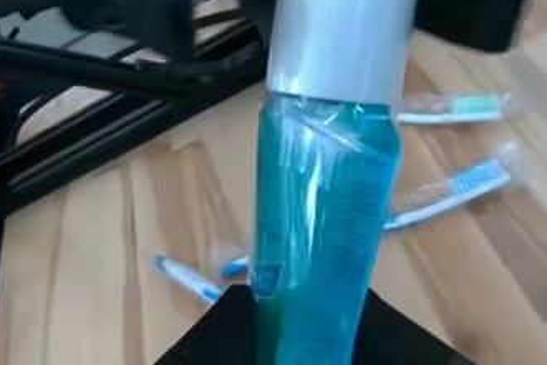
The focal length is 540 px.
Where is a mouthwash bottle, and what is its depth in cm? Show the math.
Pixel: (332, 148)
Edge pixels: (255, 222), (381, 234)
Size in the image = √((381 - 255)² + (234 - 222)²) = 127 px
Real size ≈ 2.1 cm
Distance from the camera = focal length × real size / size in the image = 540 × 2.1 / 127 = 8.9 cm
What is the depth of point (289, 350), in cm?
9.1
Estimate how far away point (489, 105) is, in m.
0.34
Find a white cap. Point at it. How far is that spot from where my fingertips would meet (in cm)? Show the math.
Where the fingertips would meet: at (297, 307), depth ≈ 10.9 cm
White cap: at (347, 2), depth ≈ 7.9 cm
Ahead = object depth - fingertip depth = 7.9 - 10.9 = -3.0 cm
Right of the fingertips ≈ 0.5 cm
Down from the fingertips ≈ -5.0 cm
Total distance = √(ahead² + right² + down²) = √((-3.0)² + 0.5² + (-5.0)²) = 5.9 cm
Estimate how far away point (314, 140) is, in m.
0.08
